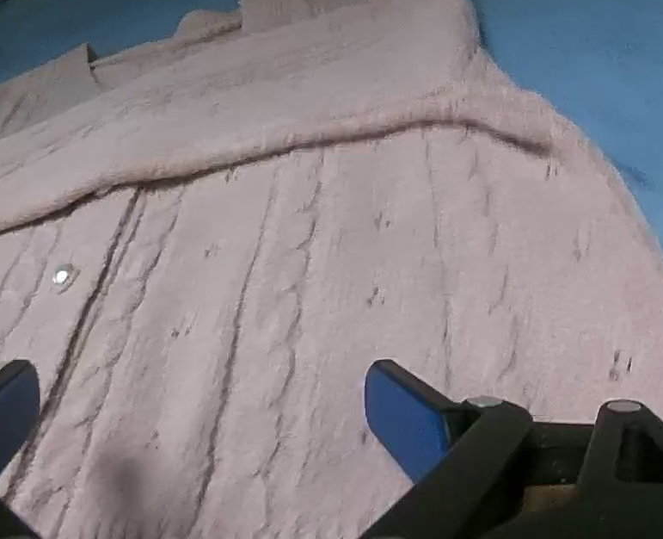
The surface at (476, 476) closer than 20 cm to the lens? Yes
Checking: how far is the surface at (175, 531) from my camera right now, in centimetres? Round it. About 15 cm
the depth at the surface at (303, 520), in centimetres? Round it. About 15 cm
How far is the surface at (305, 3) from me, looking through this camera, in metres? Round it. About 0.43 m
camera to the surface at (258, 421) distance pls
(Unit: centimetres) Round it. About 18 cm
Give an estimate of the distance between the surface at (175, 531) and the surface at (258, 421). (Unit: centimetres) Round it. About 4 cm
